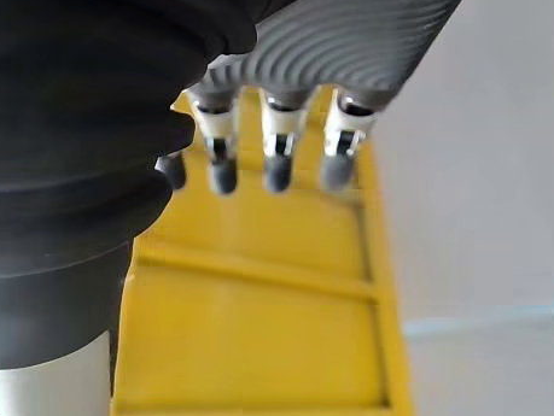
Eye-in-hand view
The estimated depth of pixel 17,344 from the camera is 2.5 inches.
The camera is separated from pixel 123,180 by 2.6 inches.
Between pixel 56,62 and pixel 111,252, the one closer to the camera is pixel 56,62.
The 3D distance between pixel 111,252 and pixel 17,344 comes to 1.0 inches.
